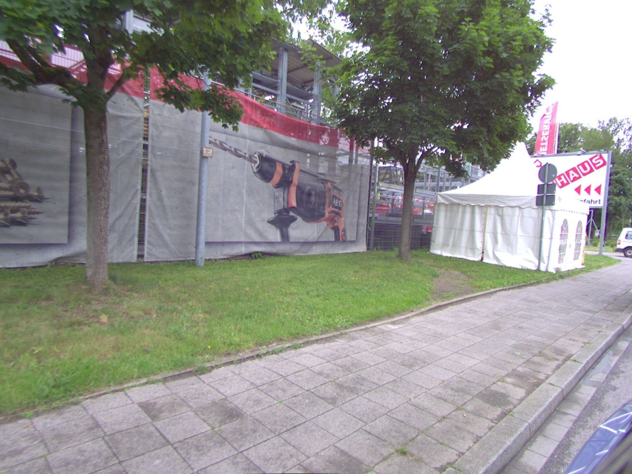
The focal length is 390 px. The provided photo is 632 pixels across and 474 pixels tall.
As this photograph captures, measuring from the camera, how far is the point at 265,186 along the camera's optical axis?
34.2 feet

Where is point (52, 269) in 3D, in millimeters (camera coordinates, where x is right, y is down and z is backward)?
(-4542, 550, -6551)

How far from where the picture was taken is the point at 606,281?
1182cm

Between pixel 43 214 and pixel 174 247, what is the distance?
2596 mm

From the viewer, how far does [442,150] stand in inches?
372

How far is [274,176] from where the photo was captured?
10.7m

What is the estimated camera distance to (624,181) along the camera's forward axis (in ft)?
182

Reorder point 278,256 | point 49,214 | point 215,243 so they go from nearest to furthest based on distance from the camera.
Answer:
point 49,214
point 215,243
point 278,256

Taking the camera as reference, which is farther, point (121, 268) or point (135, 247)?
point (135, 247)

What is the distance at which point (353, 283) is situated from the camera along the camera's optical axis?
777 cm

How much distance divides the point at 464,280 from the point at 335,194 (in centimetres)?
472

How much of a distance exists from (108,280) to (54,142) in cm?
305

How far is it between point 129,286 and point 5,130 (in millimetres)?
3493

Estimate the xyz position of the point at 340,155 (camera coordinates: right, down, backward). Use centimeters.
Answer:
(76, -248, -1243)

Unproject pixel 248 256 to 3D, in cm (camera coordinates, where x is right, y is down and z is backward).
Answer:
(-178, 48, -1025)

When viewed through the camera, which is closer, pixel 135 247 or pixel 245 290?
pixel 245 290

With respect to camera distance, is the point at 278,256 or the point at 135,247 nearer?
the point at 135,247

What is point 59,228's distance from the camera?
7001mm

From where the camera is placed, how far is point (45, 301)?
469 centimetres

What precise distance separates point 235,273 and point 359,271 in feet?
9.51

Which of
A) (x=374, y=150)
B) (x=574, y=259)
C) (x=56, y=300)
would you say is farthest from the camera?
(x=574, y=259)

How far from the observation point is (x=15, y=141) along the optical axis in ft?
21.1

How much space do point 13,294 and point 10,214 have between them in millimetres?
2372
